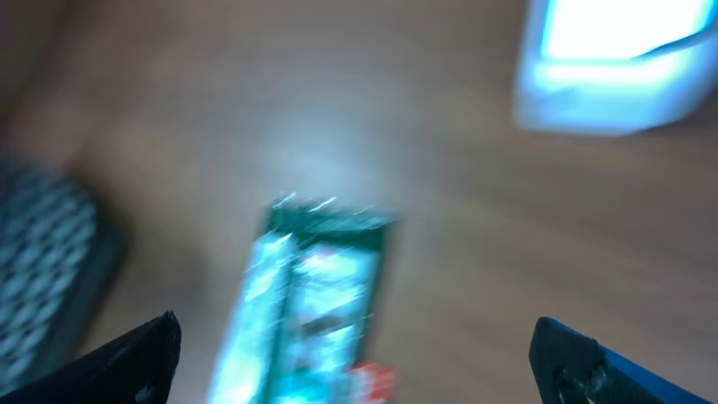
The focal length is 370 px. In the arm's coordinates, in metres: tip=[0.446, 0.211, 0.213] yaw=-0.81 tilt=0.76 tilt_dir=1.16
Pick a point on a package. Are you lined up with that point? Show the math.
Package: pixel (290, 355)
Spot straight below the gripper: (451, 309)
Error right in the image ≈ -0.147 m
Error up in the image ≈ -0.043 m
Image right, in the arm's axes = (cos(yaw), sin(yaw)) = (cos(-0.81), sin(-0.81)) = (0.689, -0.724)
Image up, in the arm's axes = (-sin(yaw), cos(yaw)) = (0.724, 0.689)
Move = error right × image right + error up × image up = -0.147 × (0.689, -0.724) + (-0.043) × (0.724, 0.689) = (-0.132, 0.077) m
Target = tip + move = (0.446, 0.211) + (-0.132, 0.077) = (0.314, 0.288) m
Length of the move = √((-0.132)² + 0.077²) = 0.153 m
Lined up (within 0.02 m)? 0.153 ≥ 0.02, so no
